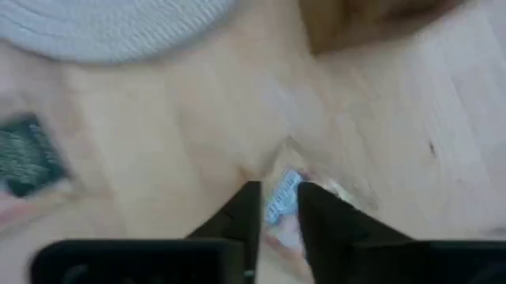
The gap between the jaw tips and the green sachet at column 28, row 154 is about 14.0 centimeters.
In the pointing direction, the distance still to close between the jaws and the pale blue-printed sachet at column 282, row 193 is 4.4 centimeters.
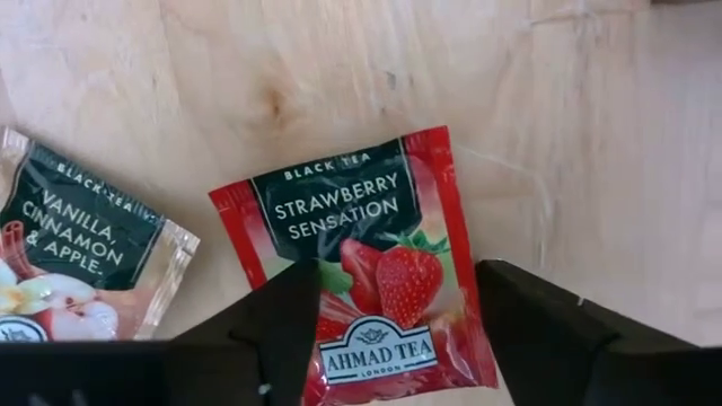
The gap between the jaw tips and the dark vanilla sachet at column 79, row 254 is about 8.5 centimeters.
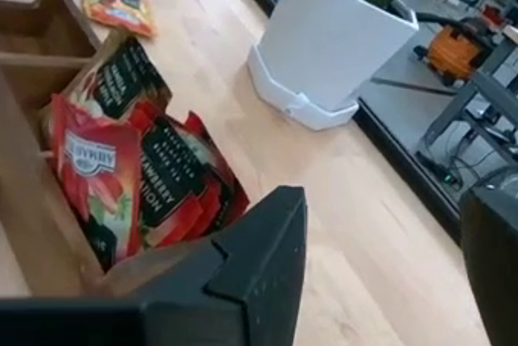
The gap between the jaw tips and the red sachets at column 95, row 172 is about 15.1 centimeters.
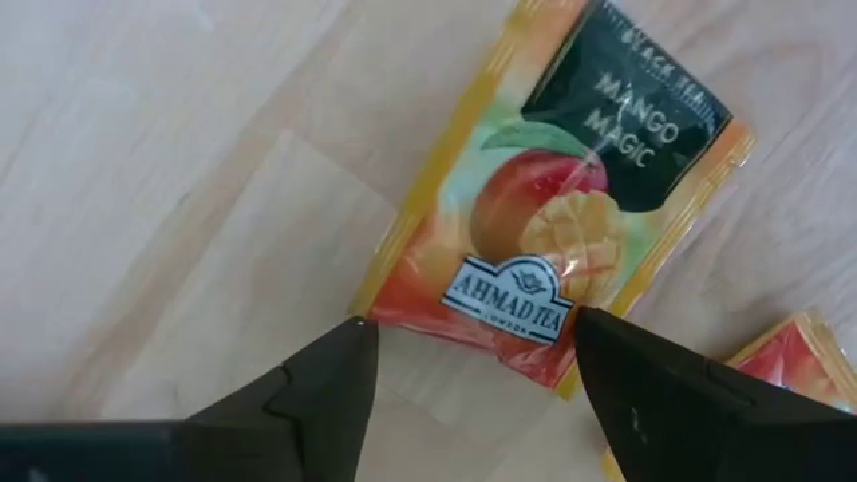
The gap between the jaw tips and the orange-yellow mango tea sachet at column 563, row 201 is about 4.2 centimeters.
